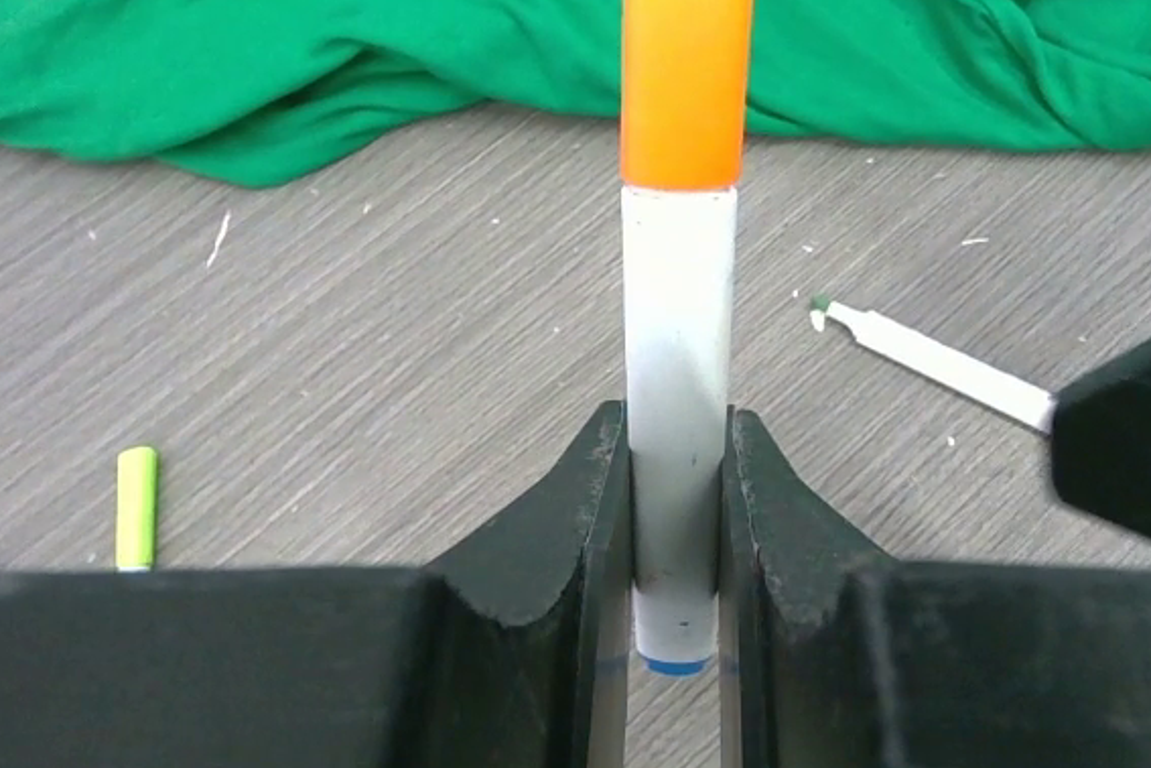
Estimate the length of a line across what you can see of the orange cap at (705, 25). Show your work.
True size ≈ 1.2 cm
Opposite edges: (624, 22), (750, 27)
Apparent size = √((750 - 624)² + (27 - 22)²) = 126 px
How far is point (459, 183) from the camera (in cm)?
35.0
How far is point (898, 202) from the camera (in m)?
0.332
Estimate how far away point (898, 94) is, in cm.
33.2
